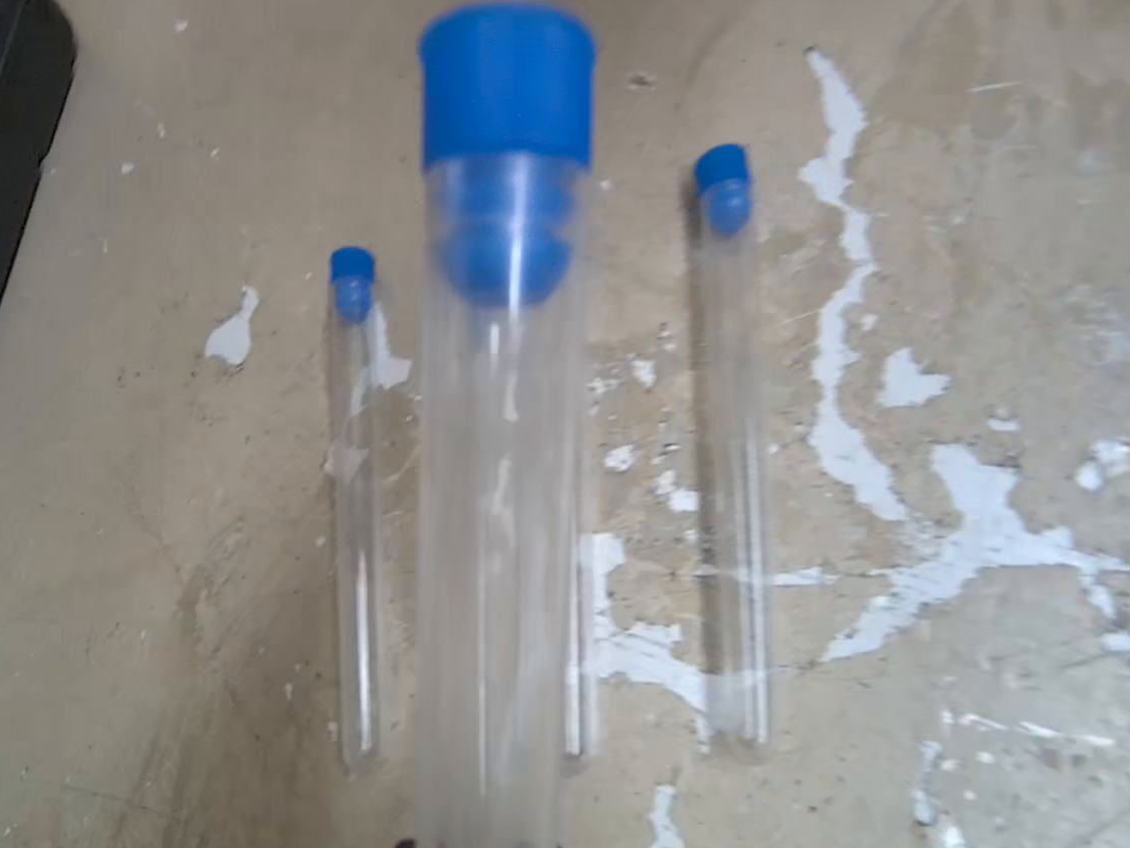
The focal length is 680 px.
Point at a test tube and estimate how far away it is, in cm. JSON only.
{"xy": [724, 256], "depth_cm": 20.8}
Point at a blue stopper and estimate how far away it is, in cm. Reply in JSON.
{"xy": [724, 185], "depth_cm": 19.9}
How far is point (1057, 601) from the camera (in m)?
0.162
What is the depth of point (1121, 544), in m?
0.160
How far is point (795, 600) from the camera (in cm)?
17.9
